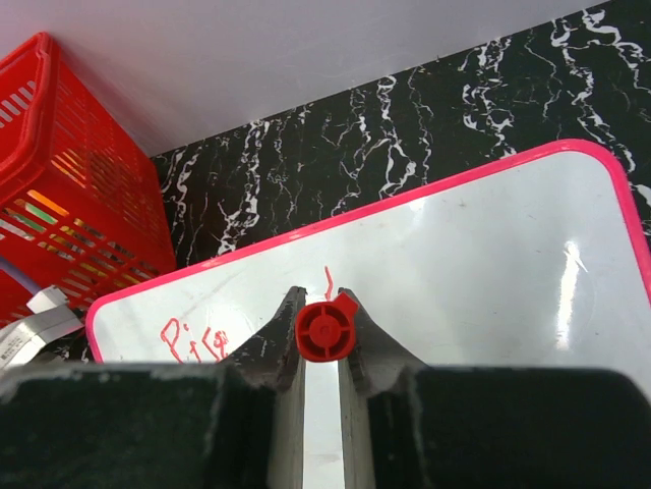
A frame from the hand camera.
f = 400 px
Relative to the red marker at pixel <327, 331>, how far back does the surface at <278, 225> sit?
0.414 m.

Relative to the short stroke at pixel <330, 278>, how far back does the surface at <236, 131> sit?
0.427 m.

Relative to the surface at <291, 430>, how far back does the writing at pixel <190, 341> sit?
0.194 m.

Relative to the surface at <382, 295>, how far back does the surface at <138, 29> sit?
0.293 m.

Relative to the surface at <440, 236>, how far back does the surface at <3, 191> sit?
0.135 m.

The short stroke at pixel <330, 278> and the writing at pixel <190, 341>: distance?
0.106 m.

